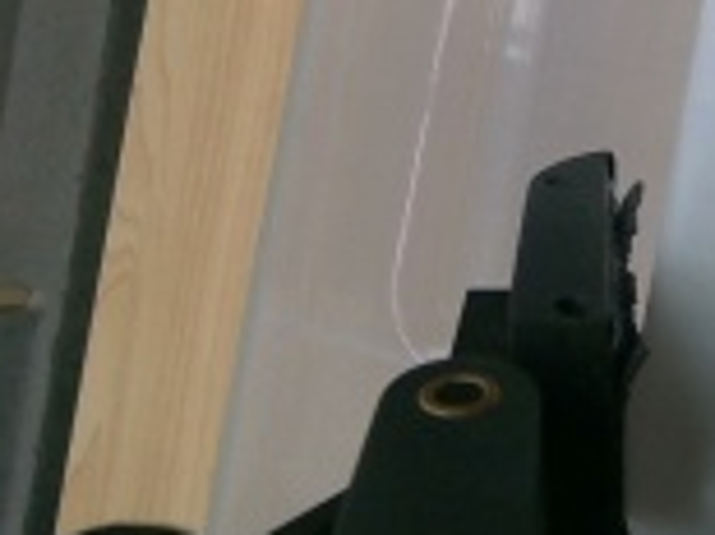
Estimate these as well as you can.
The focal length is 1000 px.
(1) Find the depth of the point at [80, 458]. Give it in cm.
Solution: 50.2 centimetres
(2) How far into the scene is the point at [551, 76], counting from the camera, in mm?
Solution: 338 millimetres
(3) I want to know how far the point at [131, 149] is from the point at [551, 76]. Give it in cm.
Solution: 22.0 centimetres
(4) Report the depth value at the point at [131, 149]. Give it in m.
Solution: 0.484 metres
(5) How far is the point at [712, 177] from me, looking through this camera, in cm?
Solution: 8.9 centimetres
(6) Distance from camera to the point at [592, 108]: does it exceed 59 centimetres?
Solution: no
